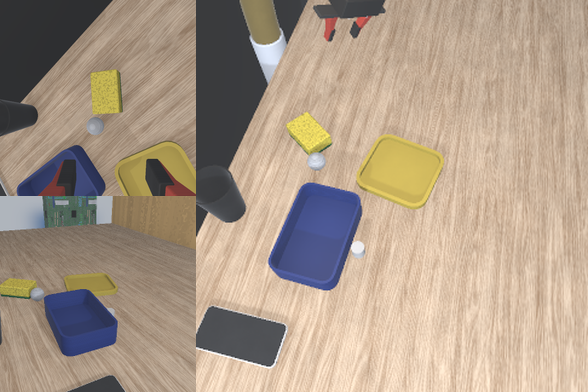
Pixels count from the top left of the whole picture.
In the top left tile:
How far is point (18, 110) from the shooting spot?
405 mm

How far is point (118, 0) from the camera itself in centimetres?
41.4

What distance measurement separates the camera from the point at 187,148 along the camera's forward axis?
354 mm

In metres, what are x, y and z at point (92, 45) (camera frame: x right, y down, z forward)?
(-0.014, -0.129, 0.431)

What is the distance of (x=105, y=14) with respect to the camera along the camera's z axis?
42.2 centimetres

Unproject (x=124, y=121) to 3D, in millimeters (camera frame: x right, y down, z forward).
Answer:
(60, 53, 397)

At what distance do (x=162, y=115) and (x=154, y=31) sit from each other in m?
0.181

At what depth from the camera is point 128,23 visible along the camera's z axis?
1.325 ft

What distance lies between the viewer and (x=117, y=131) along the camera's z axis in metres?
0.402

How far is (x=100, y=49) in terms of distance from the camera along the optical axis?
0.423 metres

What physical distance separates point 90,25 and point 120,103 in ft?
0.681

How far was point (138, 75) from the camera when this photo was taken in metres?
0.391

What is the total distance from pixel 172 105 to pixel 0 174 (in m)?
0.509

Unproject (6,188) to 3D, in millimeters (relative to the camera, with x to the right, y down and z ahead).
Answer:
(-262, 260, 501)

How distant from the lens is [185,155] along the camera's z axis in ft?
1.122

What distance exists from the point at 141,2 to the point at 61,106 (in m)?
0.307
